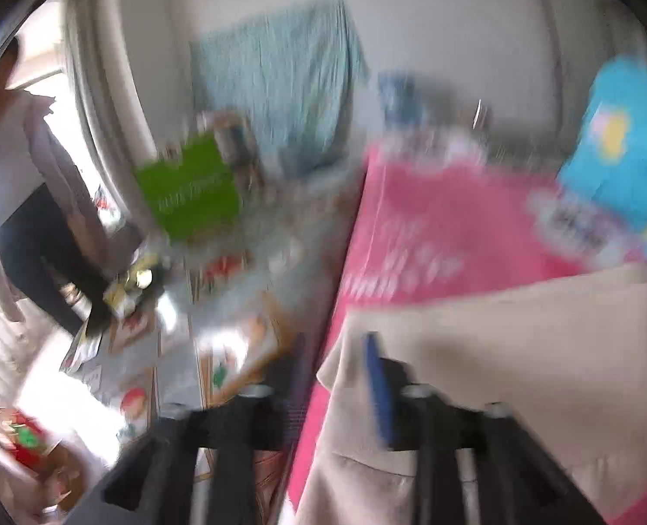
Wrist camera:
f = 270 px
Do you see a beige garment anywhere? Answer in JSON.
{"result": true}
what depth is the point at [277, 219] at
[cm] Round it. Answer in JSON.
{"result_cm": 52}
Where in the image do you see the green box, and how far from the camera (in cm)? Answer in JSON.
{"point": [189, 194], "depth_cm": 59}
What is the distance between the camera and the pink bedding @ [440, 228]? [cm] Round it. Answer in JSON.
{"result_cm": 34}
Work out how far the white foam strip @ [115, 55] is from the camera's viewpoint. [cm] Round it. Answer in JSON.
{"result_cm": null}
